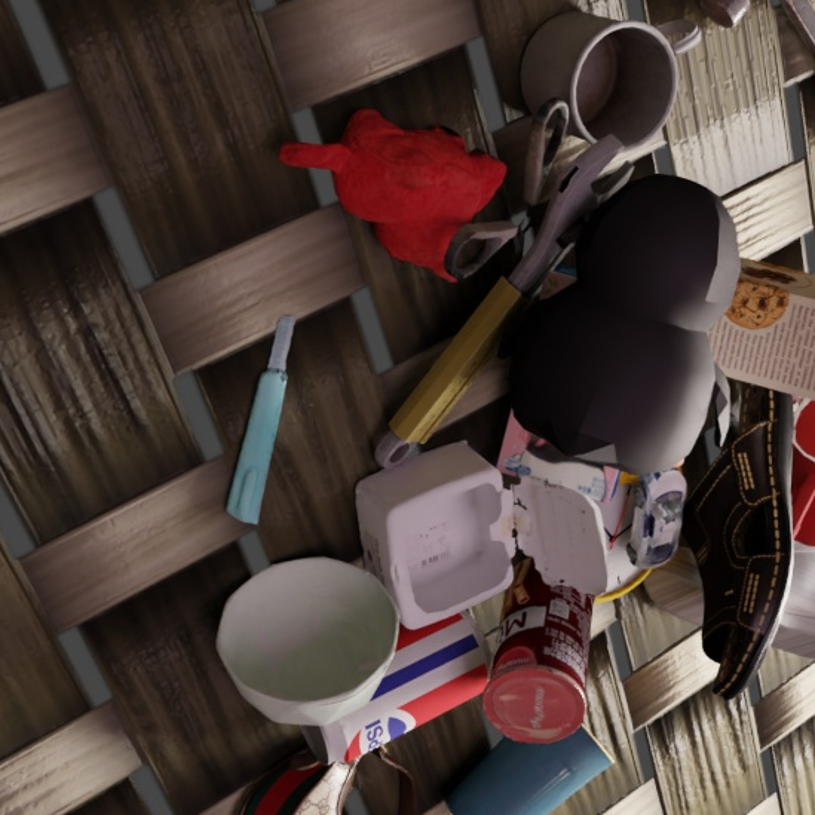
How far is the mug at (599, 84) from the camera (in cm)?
89.5
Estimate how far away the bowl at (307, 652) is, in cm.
90.0
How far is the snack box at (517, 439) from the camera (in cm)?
96.5
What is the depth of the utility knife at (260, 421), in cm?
86.9
